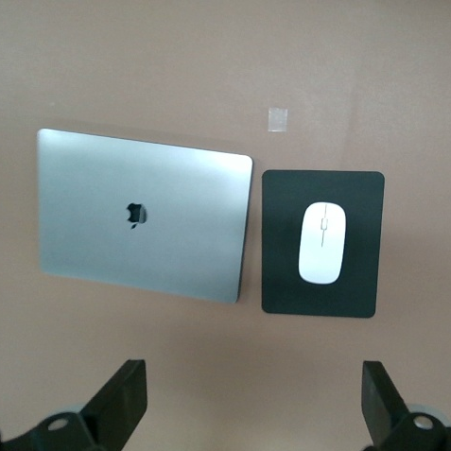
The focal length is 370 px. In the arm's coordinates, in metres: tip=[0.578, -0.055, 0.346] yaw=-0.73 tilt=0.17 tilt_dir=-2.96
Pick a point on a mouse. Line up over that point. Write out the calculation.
Mouse: pixel (324, 219)
Going straight down, the gripper lands at: (297, 218)
Error right in the picture ≈ 0.037 m
Error up in the picture ≈ -0.001 m
Picture right, in the arm's axes = (cos(yaw), sin(yaw)) = (cos(-0.73), sin(-0.73)) = (0.745, -0.667)
Picture up, in the arm's axes = (-sin(yaw), cos(yaw)) = (0.667, 0.745)
Move = error right × picture right + error up × picture up = 0.037 × (0.745, -0.667) + (-0.001) × (0.667, 0.745) = (0.027, -0.025) m
Goal = tip + move = (0.578, -0.055) + (0.027, -0.025) = (0.605, -0.080) m
Length of the move = √(0.027² + (-0.025)²) = 0.037 m
Lined up before moving (within 0.02 m)? 0.037 ≥ 0.02, so no
